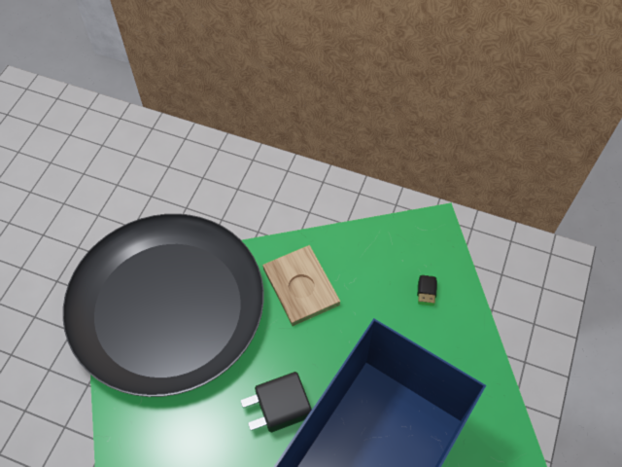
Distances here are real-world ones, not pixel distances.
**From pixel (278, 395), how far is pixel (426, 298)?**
roughly 178 millimeters

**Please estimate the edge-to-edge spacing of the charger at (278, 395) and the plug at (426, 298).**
roughly 142 millimeters

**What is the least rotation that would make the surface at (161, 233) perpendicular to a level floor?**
roughly 61 deg

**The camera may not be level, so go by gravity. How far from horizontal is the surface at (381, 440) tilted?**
roughly 0 deg

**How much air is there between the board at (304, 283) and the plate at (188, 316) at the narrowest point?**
roughly 11 millimeters

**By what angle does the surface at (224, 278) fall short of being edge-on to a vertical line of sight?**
roughly 90 deg

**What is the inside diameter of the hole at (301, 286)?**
roughly 26 millimeters

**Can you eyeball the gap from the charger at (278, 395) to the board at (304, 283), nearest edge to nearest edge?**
roughly 53 millimeters

